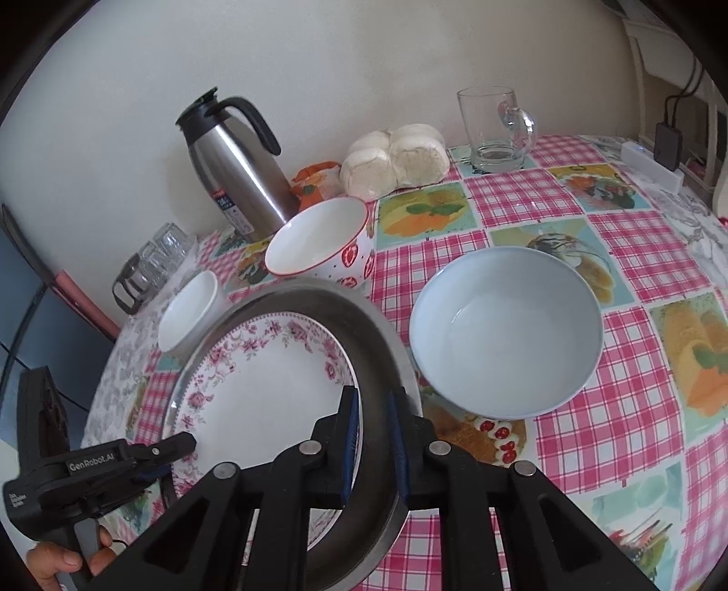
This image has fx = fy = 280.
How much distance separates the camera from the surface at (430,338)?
6.5 inches
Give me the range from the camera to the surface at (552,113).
12.8 inches
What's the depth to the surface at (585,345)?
4.7 inches
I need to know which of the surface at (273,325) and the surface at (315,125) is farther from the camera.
the surface at (315,125)
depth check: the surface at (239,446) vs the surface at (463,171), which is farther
the surface at (463,171)
